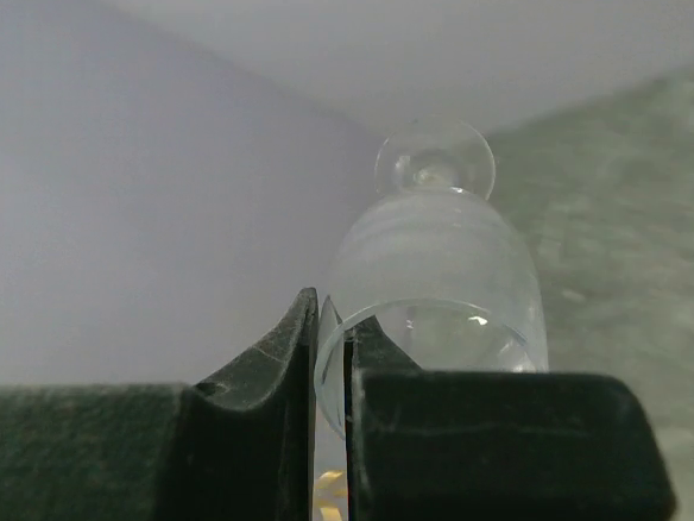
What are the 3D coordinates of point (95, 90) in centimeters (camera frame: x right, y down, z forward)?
(-34.9, -23.6, 64.4)

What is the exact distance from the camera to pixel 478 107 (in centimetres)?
71.3

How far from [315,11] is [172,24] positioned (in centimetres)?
24.0

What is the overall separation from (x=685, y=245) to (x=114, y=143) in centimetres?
71.1

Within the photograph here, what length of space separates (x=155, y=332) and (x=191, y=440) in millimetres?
697

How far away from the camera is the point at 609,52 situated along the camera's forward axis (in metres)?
0.527

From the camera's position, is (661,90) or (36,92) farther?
(36,92)

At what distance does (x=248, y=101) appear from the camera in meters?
0.749

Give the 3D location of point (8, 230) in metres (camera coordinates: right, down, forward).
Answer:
(-0.428, -0.038, 0.593)

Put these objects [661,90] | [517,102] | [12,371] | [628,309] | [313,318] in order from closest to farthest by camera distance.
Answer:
[313,318] → [628,309] → [661,90] → [12,371] → [517,102]

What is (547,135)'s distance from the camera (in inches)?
25.90

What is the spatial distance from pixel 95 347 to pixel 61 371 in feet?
0.157

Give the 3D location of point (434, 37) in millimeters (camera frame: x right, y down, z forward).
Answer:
(110, -281, 578)

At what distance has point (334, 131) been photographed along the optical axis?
32.32 inches

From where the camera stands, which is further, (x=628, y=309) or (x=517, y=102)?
(x=517, y=102)

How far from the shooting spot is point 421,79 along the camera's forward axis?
67.4cm

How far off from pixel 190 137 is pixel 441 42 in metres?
0.388

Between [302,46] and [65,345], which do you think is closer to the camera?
[65,345]

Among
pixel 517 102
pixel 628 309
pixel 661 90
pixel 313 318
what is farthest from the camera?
pixel 517 102

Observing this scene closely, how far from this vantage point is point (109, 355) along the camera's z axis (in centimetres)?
64.3

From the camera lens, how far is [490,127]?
75.9cm

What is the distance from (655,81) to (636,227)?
18.3cm

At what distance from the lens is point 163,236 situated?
0.682 metres
